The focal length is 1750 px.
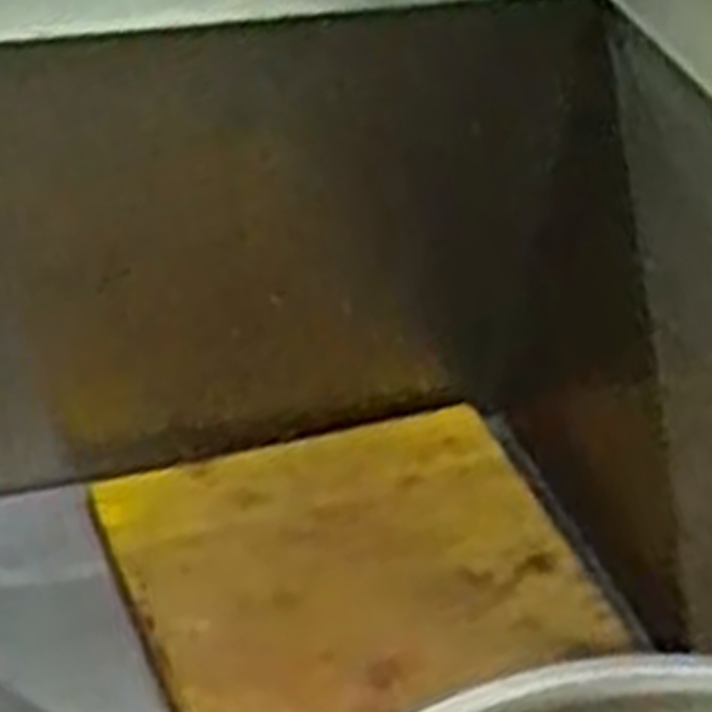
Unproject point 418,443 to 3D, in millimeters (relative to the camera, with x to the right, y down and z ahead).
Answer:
(38, 53, 1092)

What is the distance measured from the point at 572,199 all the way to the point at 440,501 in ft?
0.63

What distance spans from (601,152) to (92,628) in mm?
397

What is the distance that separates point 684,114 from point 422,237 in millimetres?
180

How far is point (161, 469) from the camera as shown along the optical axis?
1.04m

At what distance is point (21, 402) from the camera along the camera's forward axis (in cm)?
101.0

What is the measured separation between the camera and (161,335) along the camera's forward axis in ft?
3.34

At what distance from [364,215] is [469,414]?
173 millimetres

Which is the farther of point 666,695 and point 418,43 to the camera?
point 418,43

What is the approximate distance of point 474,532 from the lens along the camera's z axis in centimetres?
100.8

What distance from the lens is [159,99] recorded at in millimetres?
912

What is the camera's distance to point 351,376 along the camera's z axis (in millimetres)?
1073

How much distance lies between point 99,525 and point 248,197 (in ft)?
0.68

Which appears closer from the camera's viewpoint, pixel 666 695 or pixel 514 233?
pixel 666 695

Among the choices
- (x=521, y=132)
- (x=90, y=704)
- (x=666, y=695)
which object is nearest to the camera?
(x=666, y=695)

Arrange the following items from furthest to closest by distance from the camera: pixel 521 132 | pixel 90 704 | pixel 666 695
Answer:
pixel 521 132 > pixel 90 704 > pixel 666 695

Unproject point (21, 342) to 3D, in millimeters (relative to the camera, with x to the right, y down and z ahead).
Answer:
(-191, -7, 990)

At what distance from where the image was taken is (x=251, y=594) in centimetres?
97.0

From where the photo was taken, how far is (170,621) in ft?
3.07

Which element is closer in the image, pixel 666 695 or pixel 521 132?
pixel 666 695

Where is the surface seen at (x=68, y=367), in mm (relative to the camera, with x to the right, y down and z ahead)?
(-167, 7, 1009)

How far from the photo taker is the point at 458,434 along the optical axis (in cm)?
110.5

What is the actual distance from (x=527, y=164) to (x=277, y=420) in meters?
0.22
